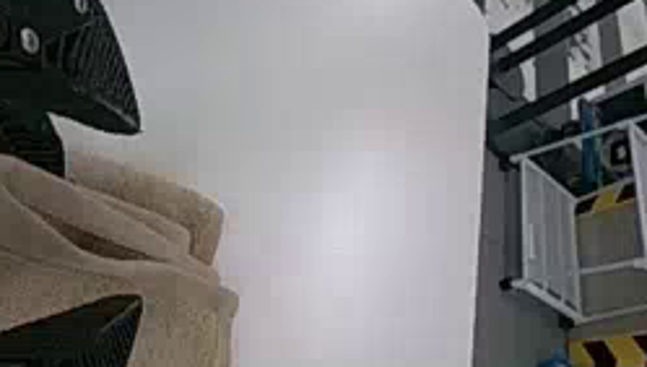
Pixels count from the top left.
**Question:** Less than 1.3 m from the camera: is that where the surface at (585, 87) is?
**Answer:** No.

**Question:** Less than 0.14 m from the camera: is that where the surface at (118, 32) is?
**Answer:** No.

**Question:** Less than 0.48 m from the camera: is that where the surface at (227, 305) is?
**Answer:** Yes.

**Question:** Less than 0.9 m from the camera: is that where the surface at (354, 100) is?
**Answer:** Yes.

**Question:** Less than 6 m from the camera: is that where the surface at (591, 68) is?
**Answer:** Yes.

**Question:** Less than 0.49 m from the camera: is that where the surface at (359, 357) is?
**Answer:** Yes.

